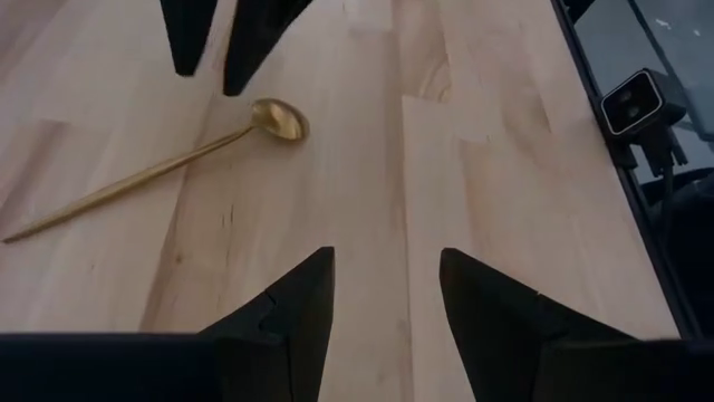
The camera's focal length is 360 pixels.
closer to viewer the gold spoon near column 169, row 166 vs the spot at pixel column 686, row 158:
The gold spoon near column 169, row 166
the spot at pixel column 70, row 85 depth (from camera):
22.2 cm
the spot at pixel column 104, row 153 camera range:
20.7 cm
more distant of the spot at pixel column 54, row 108 / the spot at pixel column 459, row 31:
The spot at pixel column 459, row 31
camera depth of the spot at pixel column 614, row 133:
31.9 cm
the gold spoon near column 169, row 166 to the spot at pixel column 70, row 85 dist:
8.5 cm
